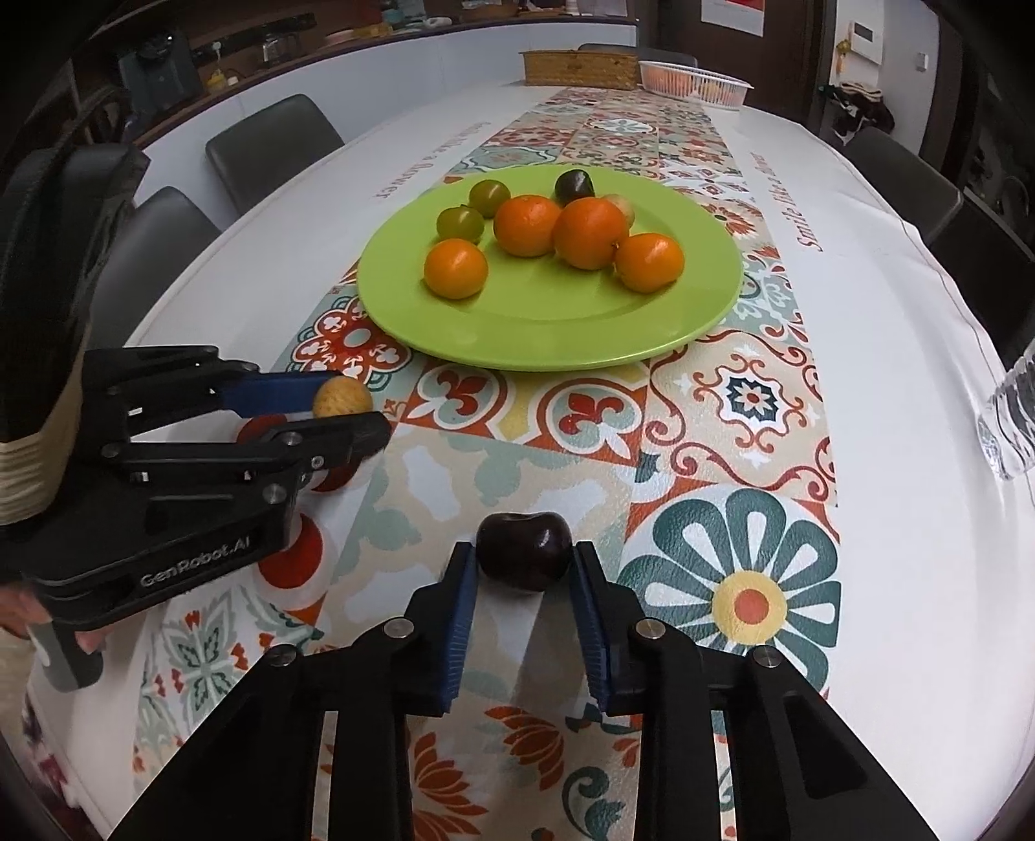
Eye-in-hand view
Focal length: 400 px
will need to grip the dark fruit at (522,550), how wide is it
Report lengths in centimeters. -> roughly 2.9 centimeters
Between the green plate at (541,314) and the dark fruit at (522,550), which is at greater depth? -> That's the green plate.
